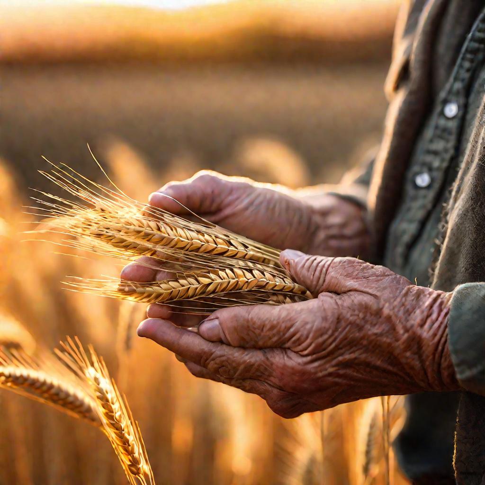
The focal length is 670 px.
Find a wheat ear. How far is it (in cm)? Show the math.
Pixel: (139, 228)
Edge pixels: (36, 199), (278, 263)
Apparent size = sqrt((278 - 36)^2 + (263 - 199)^2) = 250 px
Real size: about 14.8 cm
Distance from the camera = focal length * real size / apparent size = 670 * 14.8 / 250 = 39.7 cm
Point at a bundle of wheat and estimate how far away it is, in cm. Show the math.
Pixel: (168, 247)
Edge pixels: (34, 199), (308, 298)
Apparent size = sqrt((308 - 34)^2 + (298 - 199)^2) = 291 px
Real size: about 17.5 cm
Distance from the camera = focal length * real size / apparent size = 670 * 17.5 / 291 = 40.3 cm
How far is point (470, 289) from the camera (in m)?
0.358
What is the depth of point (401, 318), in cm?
37.1
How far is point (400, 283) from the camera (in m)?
0.381
